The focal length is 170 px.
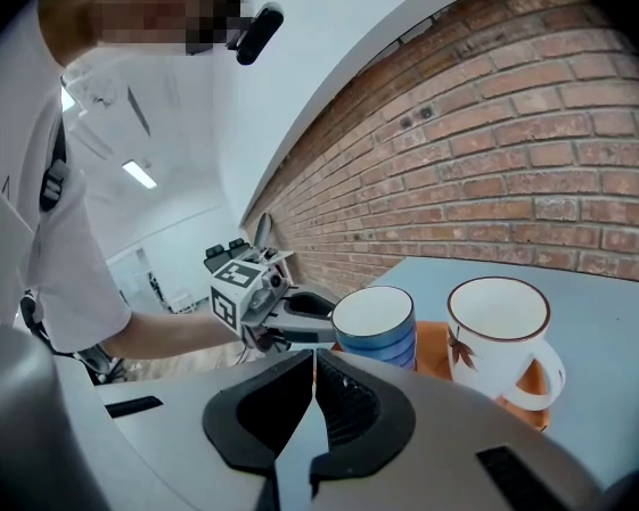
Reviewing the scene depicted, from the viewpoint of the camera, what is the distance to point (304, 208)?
114.6 cm

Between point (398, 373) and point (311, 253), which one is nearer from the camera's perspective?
point (398, 373)

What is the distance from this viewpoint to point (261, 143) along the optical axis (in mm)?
975

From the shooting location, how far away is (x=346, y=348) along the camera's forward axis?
138 mm

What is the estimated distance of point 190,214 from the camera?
344.4 cm

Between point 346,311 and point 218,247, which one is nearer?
point 346,311

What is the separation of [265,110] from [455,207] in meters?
0.989

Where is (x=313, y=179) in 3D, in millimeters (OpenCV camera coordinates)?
(-30, -426, 924)

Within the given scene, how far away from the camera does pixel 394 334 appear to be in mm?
118

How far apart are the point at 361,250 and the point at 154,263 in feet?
15.471

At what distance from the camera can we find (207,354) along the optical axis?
1.700 metres

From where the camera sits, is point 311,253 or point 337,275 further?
point 311,253

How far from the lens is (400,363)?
5.18 inches

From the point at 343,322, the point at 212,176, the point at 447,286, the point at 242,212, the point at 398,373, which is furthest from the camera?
the point at 212,176

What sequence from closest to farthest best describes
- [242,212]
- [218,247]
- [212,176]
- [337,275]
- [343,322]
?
[343,322]
[337,275]
[242,212]
[218,247]
[212,176]

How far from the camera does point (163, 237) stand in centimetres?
318.8

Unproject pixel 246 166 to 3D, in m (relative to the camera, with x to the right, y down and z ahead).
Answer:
(-0.662, -0.828, 1.429)

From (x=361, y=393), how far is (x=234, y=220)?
4.502 m

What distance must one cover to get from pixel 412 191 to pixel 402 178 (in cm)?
5.7

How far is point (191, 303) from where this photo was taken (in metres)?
3.570

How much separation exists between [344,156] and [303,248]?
0.866 metres

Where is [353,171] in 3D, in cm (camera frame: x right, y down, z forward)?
(14.2, -35.1, 67.8)

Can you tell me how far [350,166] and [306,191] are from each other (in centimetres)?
41.3
